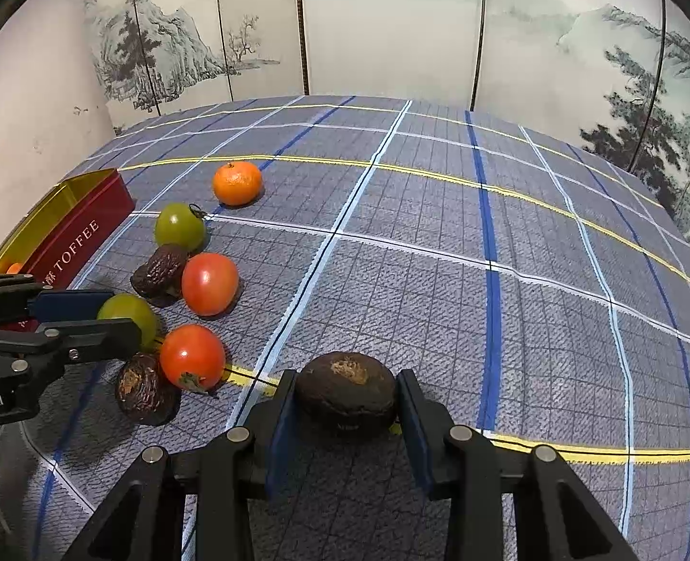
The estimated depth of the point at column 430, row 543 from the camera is 0.074 m.
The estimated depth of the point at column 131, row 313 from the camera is 0.118 m.
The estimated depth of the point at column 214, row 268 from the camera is 0.140 m.
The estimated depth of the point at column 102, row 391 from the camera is 0.116 m.
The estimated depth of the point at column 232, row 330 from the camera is 0.144 m.
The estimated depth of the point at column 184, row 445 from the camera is 0.103 m.
